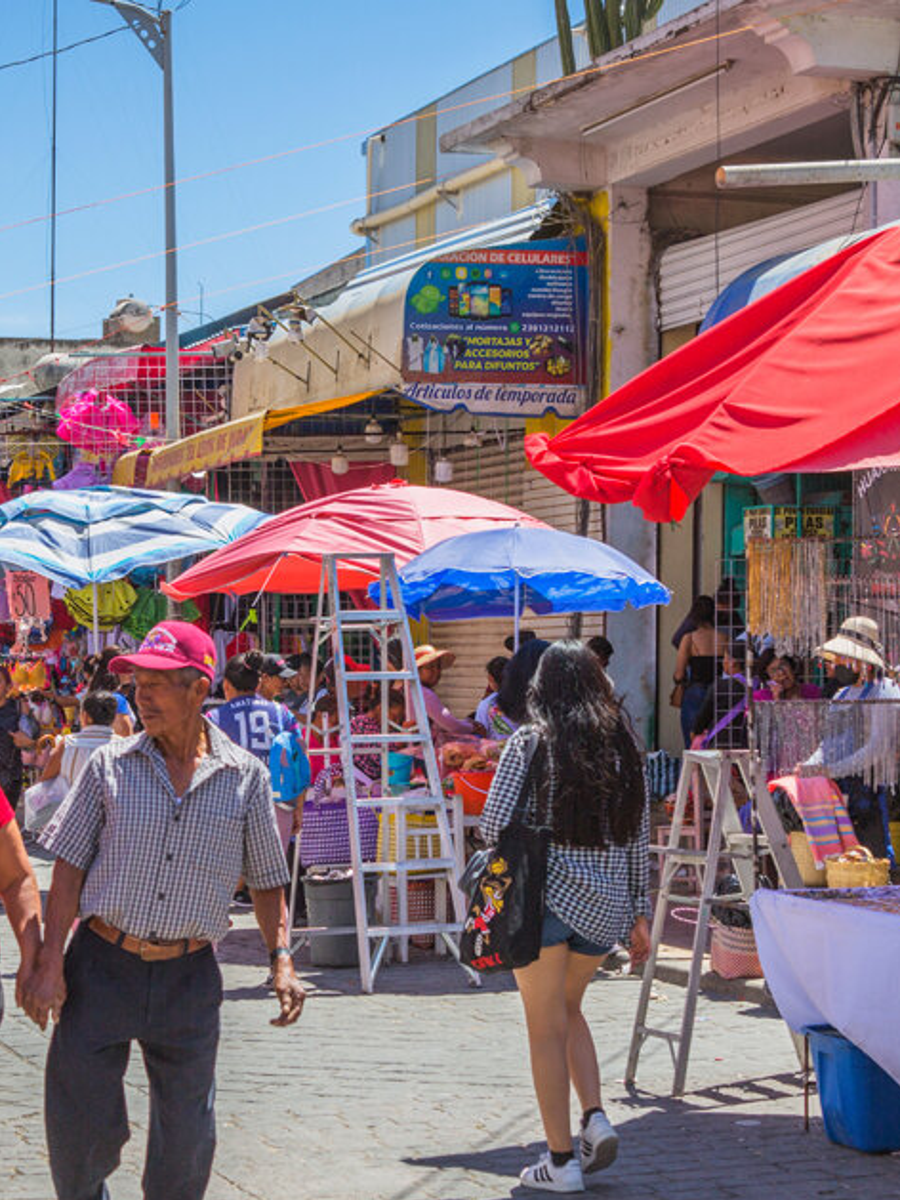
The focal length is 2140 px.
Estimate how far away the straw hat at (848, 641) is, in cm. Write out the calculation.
Edges: (817, 653), (884, 653)
Real span ~ 30.5 cm
Span in the image = 884 - 817 = 67 px
Depth = focal length * real span / span in the image = 2140 * 30.5 / 67 = 974.2 cm
